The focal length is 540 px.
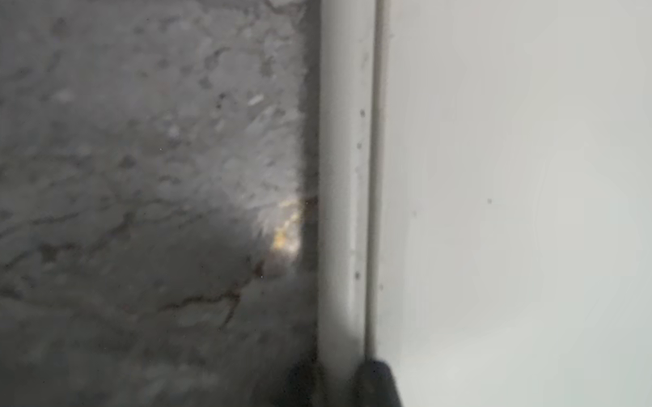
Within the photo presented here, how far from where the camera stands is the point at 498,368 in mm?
117

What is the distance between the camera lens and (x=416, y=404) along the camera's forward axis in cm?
11.1

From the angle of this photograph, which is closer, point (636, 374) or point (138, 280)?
point (138, 280)

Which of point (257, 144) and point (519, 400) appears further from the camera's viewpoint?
point (519, 400)

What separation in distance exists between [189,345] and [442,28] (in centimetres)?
5.9

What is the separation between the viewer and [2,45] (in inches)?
2.38

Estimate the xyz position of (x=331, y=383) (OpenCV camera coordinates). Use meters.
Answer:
(0.001, 0.027, 0.097)

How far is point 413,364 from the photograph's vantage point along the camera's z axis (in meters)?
0.107

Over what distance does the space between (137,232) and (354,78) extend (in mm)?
36

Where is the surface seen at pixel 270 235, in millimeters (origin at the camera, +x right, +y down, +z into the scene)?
(-8, 4, 85)

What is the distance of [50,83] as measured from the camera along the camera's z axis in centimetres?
6.4

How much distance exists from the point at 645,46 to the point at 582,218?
3.4 cm

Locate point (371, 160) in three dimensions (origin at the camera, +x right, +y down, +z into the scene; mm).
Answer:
(7, -7, 85)

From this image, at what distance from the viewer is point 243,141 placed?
0.077 m

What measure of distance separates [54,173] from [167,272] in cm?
2.0

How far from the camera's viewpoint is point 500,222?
0.102 meters

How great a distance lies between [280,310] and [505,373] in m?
0.055

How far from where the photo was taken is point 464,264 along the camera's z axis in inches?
4.02

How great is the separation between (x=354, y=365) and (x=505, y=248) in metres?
0.035

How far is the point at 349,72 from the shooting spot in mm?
76

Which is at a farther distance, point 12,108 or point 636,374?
point 636,374
